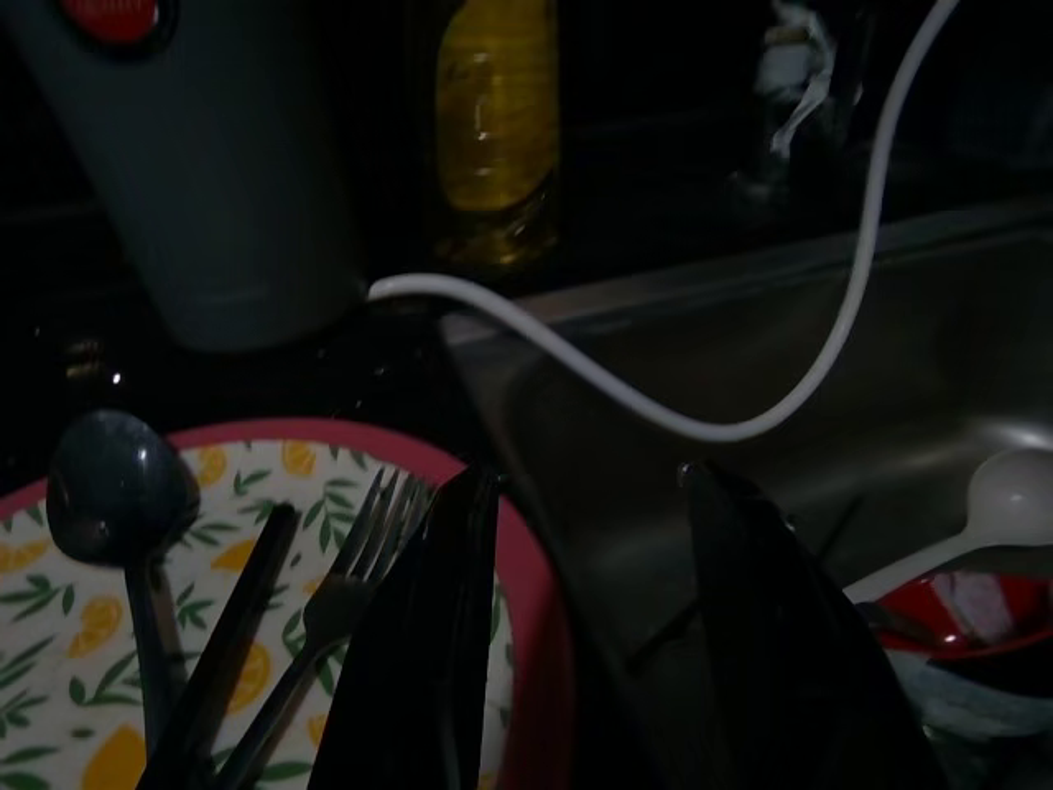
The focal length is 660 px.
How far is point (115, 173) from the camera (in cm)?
26.8
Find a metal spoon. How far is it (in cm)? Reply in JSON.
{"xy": [122, 494], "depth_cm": 21.1}
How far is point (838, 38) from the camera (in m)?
0.378
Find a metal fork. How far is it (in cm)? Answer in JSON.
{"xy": [382, 527], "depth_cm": 20.6}
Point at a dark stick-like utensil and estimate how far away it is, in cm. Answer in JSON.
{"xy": [191, 728], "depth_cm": 15.4}
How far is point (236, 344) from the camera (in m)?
0.314
